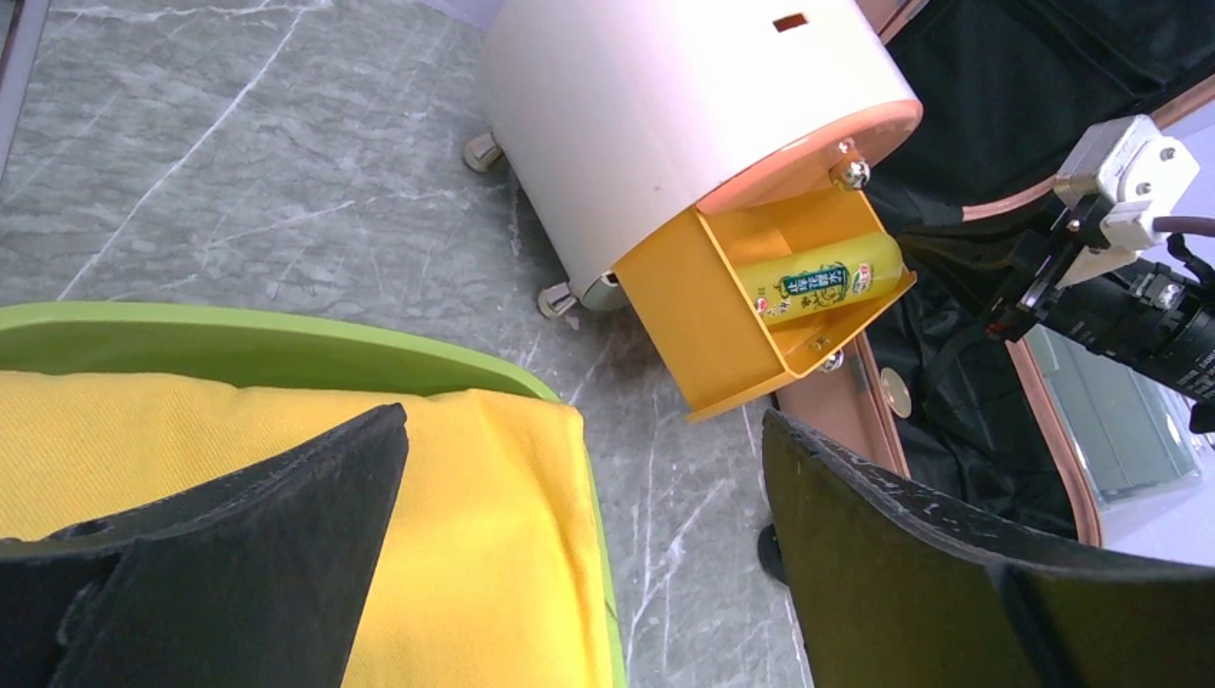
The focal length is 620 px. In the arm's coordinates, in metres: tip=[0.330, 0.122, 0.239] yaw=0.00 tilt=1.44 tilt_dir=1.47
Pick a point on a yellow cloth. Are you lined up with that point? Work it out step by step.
Yellow cloth: at (483, 615)
Where the gripper would land, going straight down: (334, 563)
Gap right in the picture ~ 0.048 m
Gap up in the picture ~ -0.028 m
Picture right, in the arm's axes = (cos(yaw), sin(yaw)) = (cos(0.00), sin(0.00)) = (1.000, 0.000)
Picture up, in the arm's axes = (-sin(yaw), cos(yaw)) = (0.000, 1.000)
Move = gap right * picture right + gap up * picture up = 0.048 * (1.000, 0.000) + (-0.028) * (0.000, 1.000) = (0.048, -0.028) m
New position = tip + move = (0.330, 0.122) + (0.048, -0.028) = (0.378, 0.094) m
Distance to move = sqrt(0.048**2 + (-0.028)**2) = 0.056 m
Lined up (within 0.02 m)? 0.056 >= 0.02, so no
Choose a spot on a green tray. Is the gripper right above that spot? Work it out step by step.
Green tray: at (238, 347)
Where the gripper would land, going straight down: (334, 563)
Gap right in the picture ~ -0.072 m
Gap up in the picture ~ 0.066 m
Picture right, in the arm's axes = (cos(yaw), sin(yaw)) = (cos(0.00), sin(0.00)) = (1.000, 0.000)
Picture up, in the arm's axes = (-sin(yaw), cos(yaw)) = (0.000, 1.000)
Move = gap right * picture right + gap up * picture up = -0.072 * (1.000, 0.000) + 0.066 * (0.000, 1.000) = (-0.072, 0.066) m
New position = tip + move = (0.330, 0.122) + (-0.072, 0.066) = (0.258, 0.188) m
Distance to move = sqrt((-0.072)**2 + 0.066**2) = 0.098 m
Lined up (within 0.02 m)? 0.098 >= 0.02, so no
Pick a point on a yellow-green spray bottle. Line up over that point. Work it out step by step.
Yellow-green spray bottle: at (841, 273)
Where the gripper would land, going straight down: (334, 563)
Gap right in the picture ~ 0.246 m
Gap up in the picture ~ 0.191 m
Picture right, in the arm's axes = (cos(yaw), sin(yaw)) = (cos(0.00), sin(0.00)) = (1.000, 0.000)
Picture up, in the arm's axes = (-sin(yaw), cos(yaw)) = (0.000, 1.000)
Move = gap right * picture right + gap up * picture up = 0.246 * (1.000, 0.000) + 0.191 * (0.000, 1.000) = (0.246, 0.191) m
New position = tip + move = (0.330, 0.122) + (0.246, 0.191) = (0.576, 0.313) m
Distance to move = sqrt(0.246**2 + 0.191**2) = 0.311 m
Lined up to begin with (within 0.02 m)? 0.311 >= 0.02, so no
